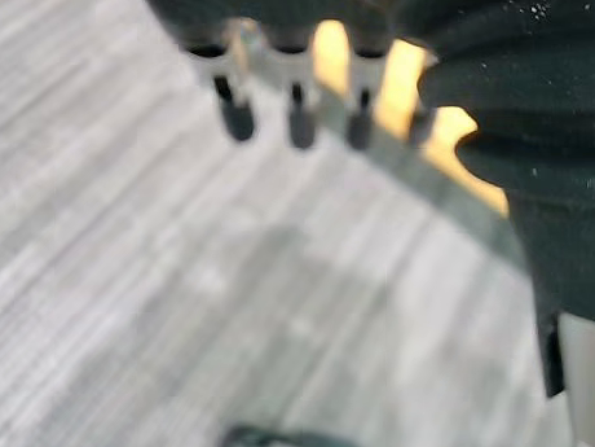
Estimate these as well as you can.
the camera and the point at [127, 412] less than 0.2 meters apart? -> nope
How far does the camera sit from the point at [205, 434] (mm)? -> About 474 millimeters from the camera.
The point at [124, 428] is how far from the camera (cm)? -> Roughly 46.4 centimeters from the viewpoint.
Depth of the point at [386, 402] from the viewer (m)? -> Somewhere near 0.518 meters.
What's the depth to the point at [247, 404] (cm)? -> Looks like 49.0 centimeters.
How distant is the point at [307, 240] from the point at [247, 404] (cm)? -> That's roughly 22.5 centimeters.
